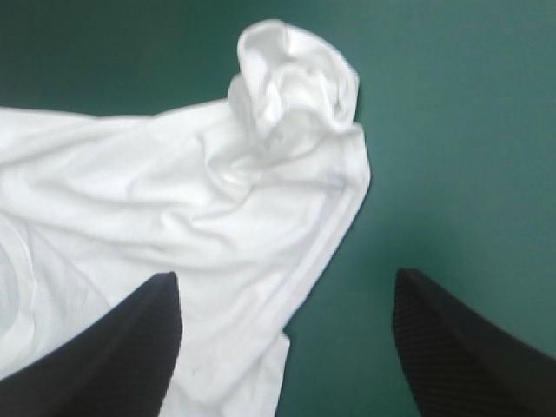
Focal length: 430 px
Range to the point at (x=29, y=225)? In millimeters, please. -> 412 mm
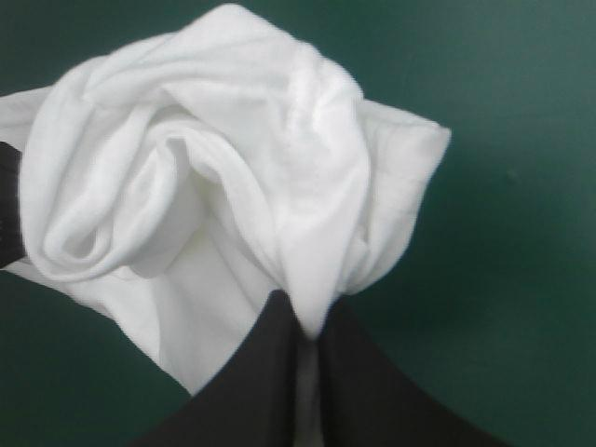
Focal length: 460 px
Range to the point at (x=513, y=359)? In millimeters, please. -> 197 mm
